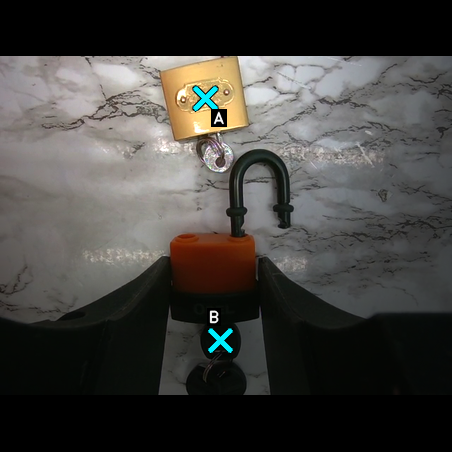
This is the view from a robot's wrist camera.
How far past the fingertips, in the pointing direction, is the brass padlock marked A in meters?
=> 0.046
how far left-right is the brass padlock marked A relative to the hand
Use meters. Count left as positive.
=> 0.004
